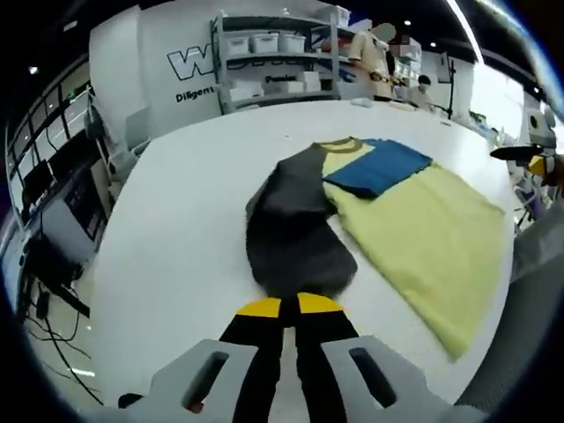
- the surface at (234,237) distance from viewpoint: 219 millimeters.
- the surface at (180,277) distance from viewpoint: 176 millimeters.
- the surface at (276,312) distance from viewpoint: 87 millimeters.
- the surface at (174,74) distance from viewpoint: 1544 millimeters.
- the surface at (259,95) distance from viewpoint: 1927 millimeters.
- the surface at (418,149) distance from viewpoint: 416 millimeters.
